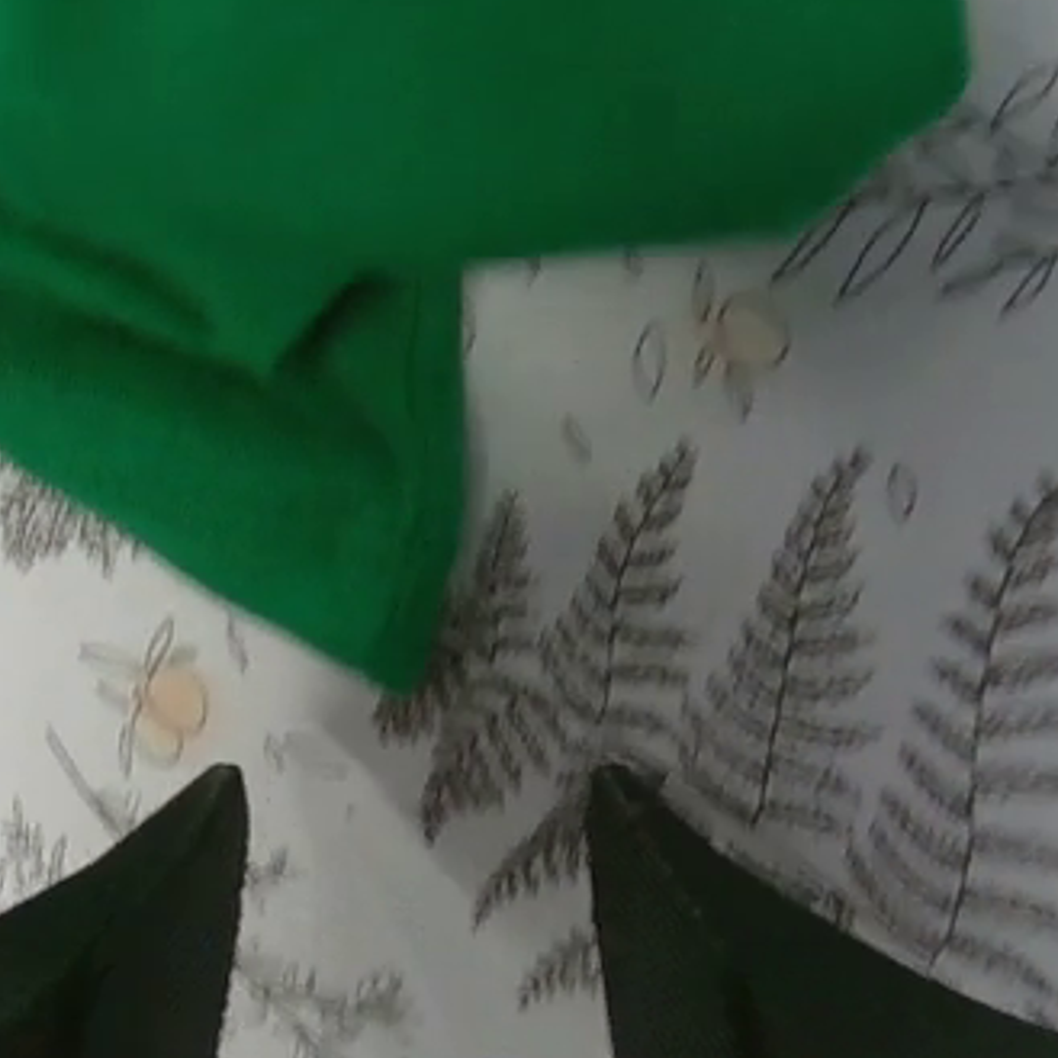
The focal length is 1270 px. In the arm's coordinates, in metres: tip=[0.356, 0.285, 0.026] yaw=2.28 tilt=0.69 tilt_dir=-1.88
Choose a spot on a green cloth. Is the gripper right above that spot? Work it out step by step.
Green cloth: at (213, 104)
Where the gripper would land: (453, 757)
Error right in the image: about 0.000 m
Error up in the image: about 0.072 m
Image right, in the arm's axes = (cos(yaw), sin(yaw)) = (cos(2.28), sin(2.28)) = (-0.651, 0.759)
Image up, in the arm's axes = (-sin(yaw), cos(yaw)) = (-0.759, -0.651)
Move = error right * image right + error up * image up = 0.000 * (-0.651, 0.759) + 0.072 * (-0.759, -0.651) = (-0.055, -0.047) m
New position = tip + move = (0.356, 0.285) + (-0.055, -0.047) = (0.301, 0.238) m
Length of the move = sqrt((-0.055)^2 + (-0.047)^2) = 0.072 m
Lined up (within 0.02 m)? 0.072 >= 0.02, so no
